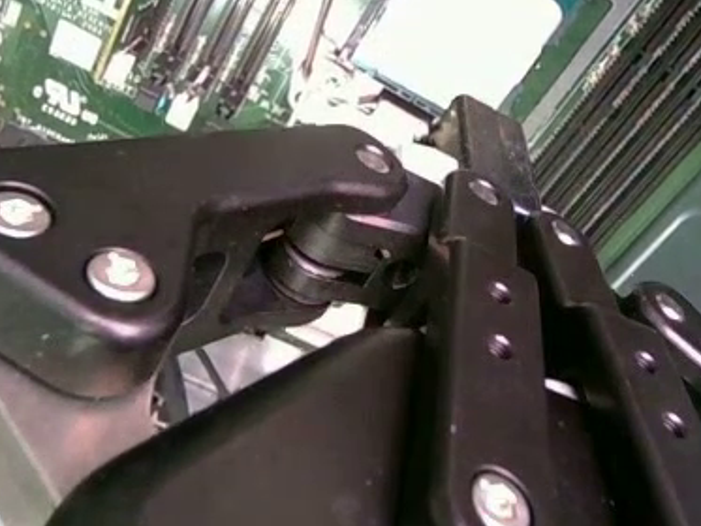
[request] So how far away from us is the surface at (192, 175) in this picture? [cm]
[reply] Estimated at 9.4 cm.
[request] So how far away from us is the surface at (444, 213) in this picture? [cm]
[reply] Its depth is about 11.4 cm.
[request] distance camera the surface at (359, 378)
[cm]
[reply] Maybe 8.3 cm.
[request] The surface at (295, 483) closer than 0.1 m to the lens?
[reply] yes
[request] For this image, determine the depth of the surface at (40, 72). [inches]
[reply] About 9.2 in from the camera.
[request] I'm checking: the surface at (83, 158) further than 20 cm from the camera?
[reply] no
